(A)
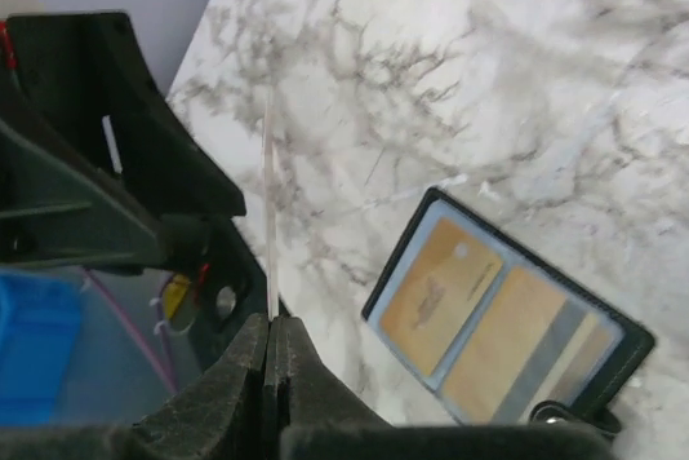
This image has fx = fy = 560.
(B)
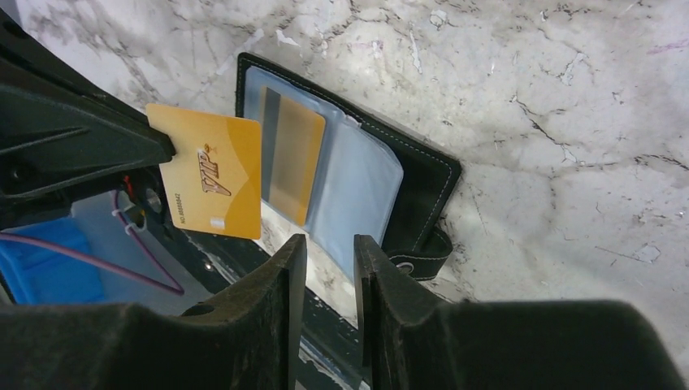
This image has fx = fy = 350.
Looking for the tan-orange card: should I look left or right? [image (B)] left
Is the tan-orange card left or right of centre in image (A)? right
